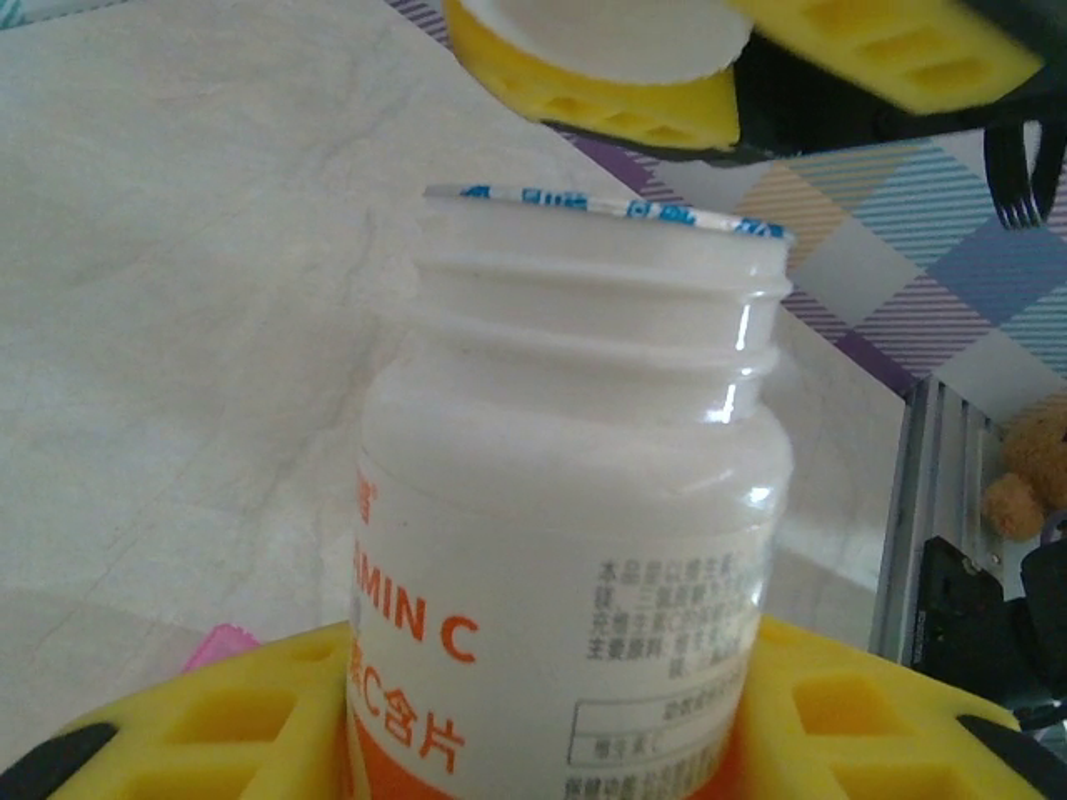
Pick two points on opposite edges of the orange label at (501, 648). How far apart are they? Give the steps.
Real span ≈ 4.2 cm
Edges: (351, 626), (741, 684)
Span in pixels = √((741 − 351)² + (684 − 626)²) = 394 px
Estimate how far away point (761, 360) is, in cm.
6.2
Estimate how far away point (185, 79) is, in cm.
46.4
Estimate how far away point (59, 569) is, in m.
0.280
